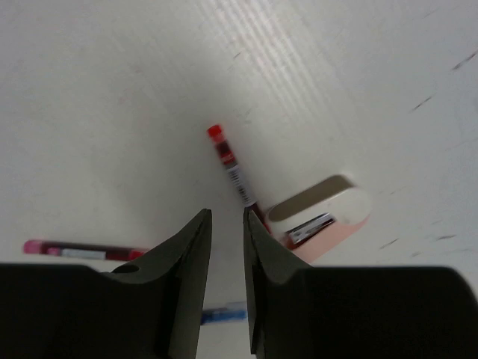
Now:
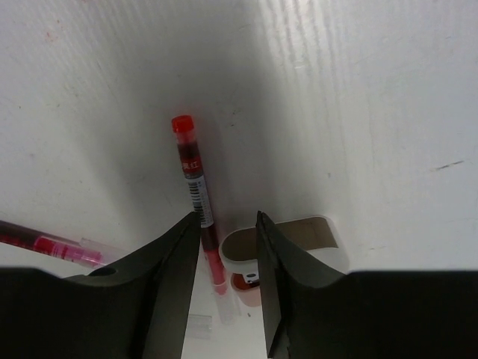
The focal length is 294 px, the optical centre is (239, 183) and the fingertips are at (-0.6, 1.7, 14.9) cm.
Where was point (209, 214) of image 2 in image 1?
[251, 193]
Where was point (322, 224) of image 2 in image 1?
[338, 179]
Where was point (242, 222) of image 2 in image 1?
[278, 196]
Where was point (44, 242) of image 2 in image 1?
[135, 254]
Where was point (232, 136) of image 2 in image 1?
[251, 129]
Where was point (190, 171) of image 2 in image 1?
[227, 163]
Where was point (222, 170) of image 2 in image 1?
[251, 156]
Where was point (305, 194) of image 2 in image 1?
[318, 159]
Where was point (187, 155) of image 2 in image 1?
[222, 152]
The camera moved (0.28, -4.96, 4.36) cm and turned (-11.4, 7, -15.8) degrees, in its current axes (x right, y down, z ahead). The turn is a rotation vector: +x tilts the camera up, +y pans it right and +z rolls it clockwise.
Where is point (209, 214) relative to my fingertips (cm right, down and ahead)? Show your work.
In image 1: (251, 193)
Lens distortion: small
Corrected for the turn = (251, 193) rotated by (11.4, -7, 15.8) degrees = (220, 133)
Shift in y = 133 - 214 = -81 px
Pixels from centre = 133 - 183 = -50 px
Depth = (focal length × move down - pixels from centre × move ahead) / shift = (294 × (-4.96) - (-50) × 4.36) / (-81) = (-1458.24 - (-218)) / (-81) = -1240.24 / (-81) = 15.3 cm
Right of the camera = (x - centre x) × depth / focal length = (209 - 239) × 15.3 / 294 = -1.6 cm
Down from the camera = (y - centre y) × depth / focal length = (214 - 183) × 15.3 / 294 = 1.6 cm
From the fingertips = (right, down, depth) - fingertips = (-1.6, 1.6, 15.3) - (-0.6, 1.7, 14.9) = (-1.0, -0.1, 0.4) cm
Between the fingers? yes
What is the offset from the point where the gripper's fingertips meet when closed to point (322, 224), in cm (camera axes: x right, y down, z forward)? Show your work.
In image 1: (338, 179)
Lens distortion: small
Corrected for the turn = (338, 179) rotated by (11.4, -7, 15.8) degrees = (306, 143)
Shift in y = 143 - 224 = -81 px
Pixels from centre = 143 - 183 = -40 px
Depth = (focal length × move down - pixels from centre × move ahead) / shift = (294 × (-4.96) - (-40) × 4.36) / (-81) = (-1458.24 - (-174.4)) / (-81) = -1283.84 / (-81) = 15.8 cm
Right of the camera = (x - centre x) × depth / focal length = (322 - 239) × 15.8 / 294 = 4.5 cm
Down from the camera = (y - centre y) × depth / focal length = (224 - 183) × 15.8 / 294 = 2.2 cm
From the fingertips = (right, down, depth) - fingertips = (4.5, 2.2, 15.8) - (-0.6, 1.7, 14.9) = (5.1, 0.5, 0.9) cm
Between the fingers? no
